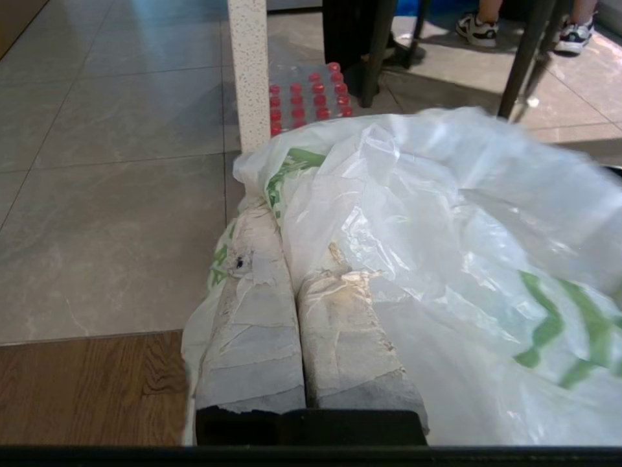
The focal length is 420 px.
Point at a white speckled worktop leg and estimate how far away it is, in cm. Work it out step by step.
Position in the image: (254, 98)
Edge pixels: (235, 75), (267, 75)
Size in pixels = 267 − 235 = 32 px
Real size ≈ 3.9 cm
Distance = focal length × real size / size in pixels = 420 × 3.9 / 32 = 51.2 cm
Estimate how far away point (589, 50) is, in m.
1.648
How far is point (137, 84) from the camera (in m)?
1.648
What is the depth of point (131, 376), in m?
0.809
